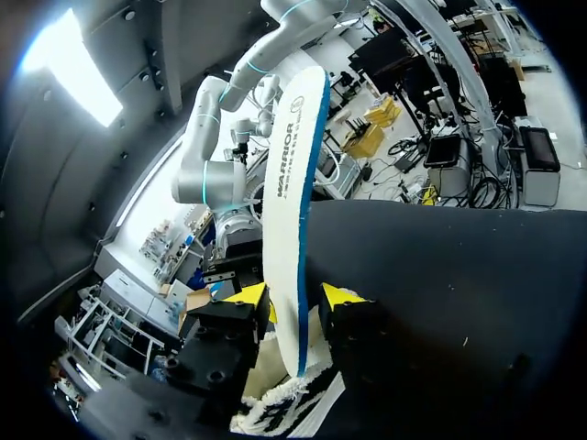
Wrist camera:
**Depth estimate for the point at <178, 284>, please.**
309.4 centimetres

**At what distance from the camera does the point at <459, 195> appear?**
73.8 centimetres

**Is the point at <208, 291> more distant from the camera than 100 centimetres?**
Yes

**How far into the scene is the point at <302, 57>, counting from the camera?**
481.9 centimetres

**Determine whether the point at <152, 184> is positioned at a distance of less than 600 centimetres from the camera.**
Yes

